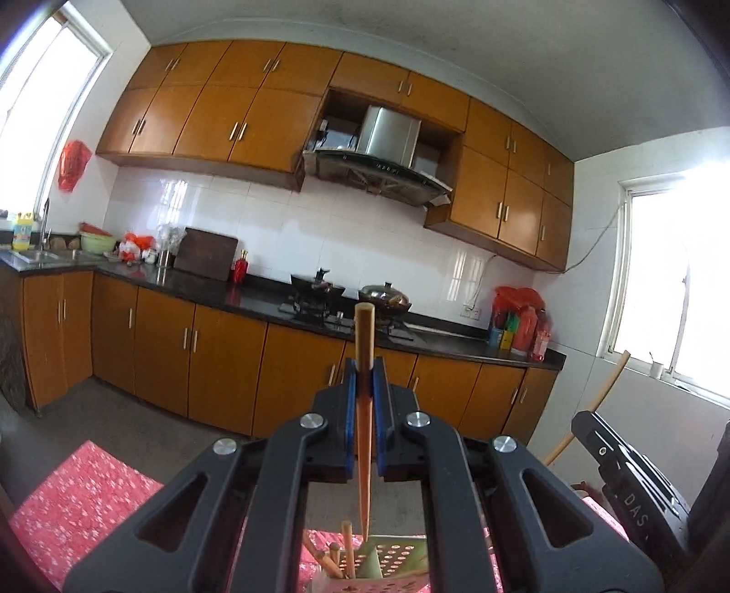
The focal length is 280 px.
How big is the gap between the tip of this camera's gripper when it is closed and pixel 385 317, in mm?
1452

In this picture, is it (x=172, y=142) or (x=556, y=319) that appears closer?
(x=172, y=142)

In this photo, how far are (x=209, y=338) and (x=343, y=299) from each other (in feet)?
2.84

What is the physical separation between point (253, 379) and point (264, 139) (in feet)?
4.17

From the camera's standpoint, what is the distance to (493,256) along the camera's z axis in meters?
2.02

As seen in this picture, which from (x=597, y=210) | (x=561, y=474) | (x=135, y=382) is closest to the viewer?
(x=135, y=382)

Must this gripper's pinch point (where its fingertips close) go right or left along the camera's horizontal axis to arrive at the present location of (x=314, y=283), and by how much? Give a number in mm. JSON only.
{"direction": "left", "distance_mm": 249}

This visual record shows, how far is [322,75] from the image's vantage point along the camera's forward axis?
1294mm

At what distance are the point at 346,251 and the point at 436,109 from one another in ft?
3.66

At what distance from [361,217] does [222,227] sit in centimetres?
93.3

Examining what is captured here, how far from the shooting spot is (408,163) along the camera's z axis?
151.8 cm

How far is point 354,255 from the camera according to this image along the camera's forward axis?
5.991ft

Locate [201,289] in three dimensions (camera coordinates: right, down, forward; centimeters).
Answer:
(-84.3, -4.2, 128.3)

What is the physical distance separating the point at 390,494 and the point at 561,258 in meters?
1.96

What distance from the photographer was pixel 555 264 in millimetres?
1720

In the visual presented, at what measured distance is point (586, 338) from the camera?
1.44 meters

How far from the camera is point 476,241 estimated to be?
182.1 cm

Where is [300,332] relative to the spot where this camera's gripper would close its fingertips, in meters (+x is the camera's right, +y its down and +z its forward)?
(-0.290, 0.123, 1.133)

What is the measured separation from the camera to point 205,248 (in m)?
1.59

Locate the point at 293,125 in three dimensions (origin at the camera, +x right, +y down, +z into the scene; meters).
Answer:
(-0.395, -0.963, 1.316)

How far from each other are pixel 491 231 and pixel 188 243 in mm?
1944

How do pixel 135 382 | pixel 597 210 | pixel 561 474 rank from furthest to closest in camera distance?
pixel 597 210 → pixel 561 474 → pixel 135 382

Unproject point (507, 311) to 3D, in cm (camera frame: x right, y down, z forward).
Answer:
(107.8, 10.4, 191.4)

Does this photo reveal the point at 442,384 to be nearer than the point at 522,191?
Yes

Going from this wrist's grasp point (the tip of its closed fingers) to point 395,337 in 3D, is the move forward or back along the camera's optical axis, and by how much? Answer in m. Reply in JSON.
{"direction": "forward", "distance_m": 1.303}

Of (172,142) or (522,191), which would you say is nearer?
(172,142)

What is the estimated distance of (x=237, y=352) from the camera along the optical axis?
4.007ft
